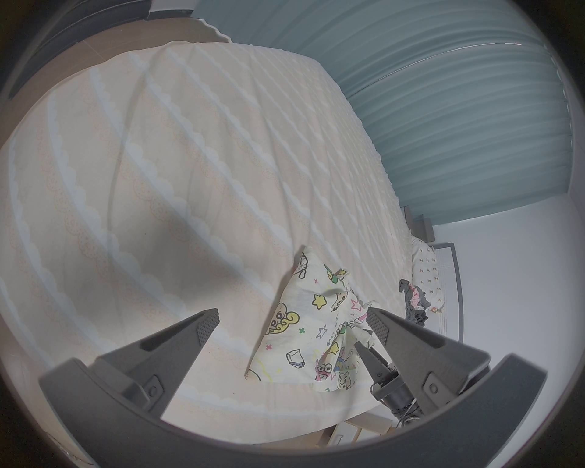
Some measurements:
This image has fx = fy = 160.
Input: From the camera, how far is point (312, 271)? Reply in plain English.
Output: Point (312, 271) has a depth from the camera of 22.3 cm.
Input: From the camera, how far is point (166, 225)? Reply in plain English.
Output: Point (166, 225) has a depth from the camera of 13.3 cm.
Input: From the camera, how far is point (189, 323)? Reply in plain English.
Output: Point (189, 323) has a depth from the camera of 6.5 cm.
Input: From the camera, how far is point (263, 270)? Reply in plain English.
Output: Point (263, 270) has a depth from the camera of 20.4 cm.
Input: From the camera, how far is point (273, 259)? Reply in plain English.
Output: Point (273, 259) has a depth from the camera of 21.8 cm.
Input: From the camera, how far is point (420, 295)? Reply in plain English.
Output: Point (420, 295) has a depth from the camera of 89.1 cm.
